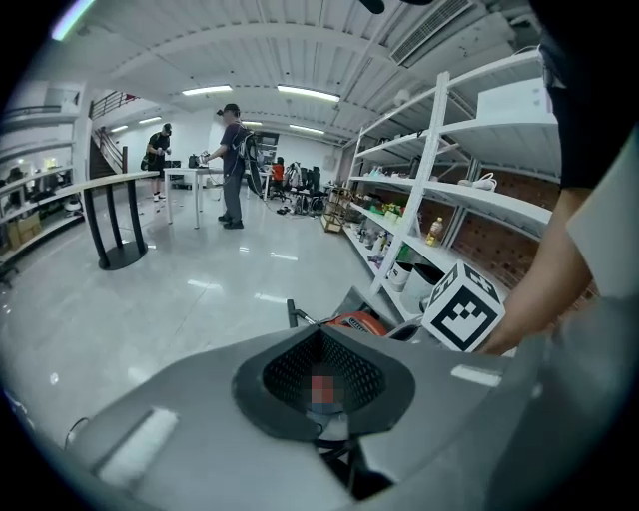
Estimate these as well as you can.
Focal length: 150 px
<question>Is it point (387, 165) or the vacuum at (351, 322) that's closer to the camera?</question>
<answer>It's the vacuum at (351, 322).</answer>
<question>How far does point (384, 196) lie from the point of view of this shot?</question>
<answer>That's 2.41 meters.</answer>
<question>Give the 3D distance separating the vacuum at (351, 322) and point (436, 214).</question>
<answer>Best guess: 1.64 meters.</answer>
